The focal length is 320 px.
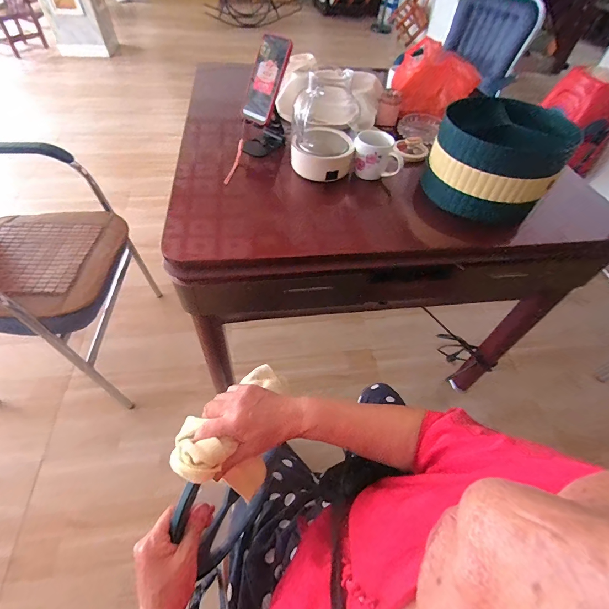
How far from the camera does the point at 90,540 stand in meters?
0.902

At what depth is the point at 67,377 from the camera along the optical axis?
4.009 ft

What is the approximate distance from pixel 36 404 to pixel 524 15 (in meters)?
2.704

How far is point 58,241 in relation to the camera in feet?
3.143

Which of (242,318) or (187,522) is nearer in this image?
(187,522)

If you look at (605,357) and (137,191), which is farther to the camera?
(137,191)

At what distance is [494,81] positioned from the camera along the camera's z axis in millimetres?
1846

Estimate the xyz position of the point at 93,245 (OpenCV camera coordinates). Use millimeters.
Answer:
(-632, -178, 965)

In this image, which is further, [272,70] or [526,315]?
[526,315]

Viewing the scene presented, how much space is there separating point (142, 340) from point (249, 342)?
419 mm

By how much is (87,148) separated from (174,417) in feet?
6.473

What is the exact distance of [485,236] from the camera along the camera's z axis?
2.182 ft

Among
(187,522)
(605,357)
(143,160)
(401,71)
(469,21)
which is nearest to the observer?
(187,522)

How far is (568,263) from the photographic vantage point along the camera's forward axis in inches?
25.17

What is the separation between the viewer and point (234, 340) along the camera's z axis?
1302mm

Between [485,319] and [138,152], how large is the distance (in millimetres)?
2456

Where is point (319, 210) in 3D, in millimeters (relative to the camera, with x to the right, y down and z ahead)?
(37, -232, 795)

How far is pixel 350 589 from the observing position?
255mm

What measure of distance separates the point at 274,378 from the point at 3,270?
90.1cm

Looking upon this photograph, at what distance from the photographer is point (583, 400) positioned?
120.3cm

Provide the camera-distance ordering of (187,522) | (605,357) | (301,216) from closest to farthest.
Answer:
(187,522), (301,216), (605,357)

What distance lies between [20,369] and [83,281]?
0.589 metres

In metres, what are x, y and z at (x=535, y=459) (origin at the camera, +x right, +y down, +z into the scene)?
(0.198, 0.133, 0.276)
